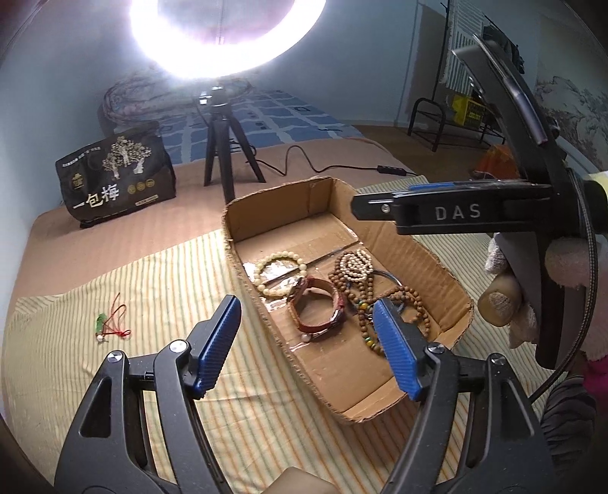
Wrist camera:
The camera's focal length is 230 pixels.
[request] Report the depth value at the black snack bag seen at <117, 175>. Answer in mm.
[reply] 296 mm.
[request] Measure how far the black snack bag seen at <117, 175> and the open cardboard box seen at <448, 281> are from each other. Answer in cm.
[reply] 50.0 cm.
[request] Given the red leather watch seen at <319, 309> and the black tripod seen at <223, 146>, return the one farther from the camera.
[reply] The black tripod.
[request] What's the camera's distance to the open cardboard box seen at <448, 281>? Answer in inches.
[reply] 8.1 in.
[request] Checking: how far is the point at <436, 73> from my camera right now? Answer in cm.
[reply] 152.9 cm.
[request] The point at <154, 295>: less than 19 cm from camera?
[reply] No.
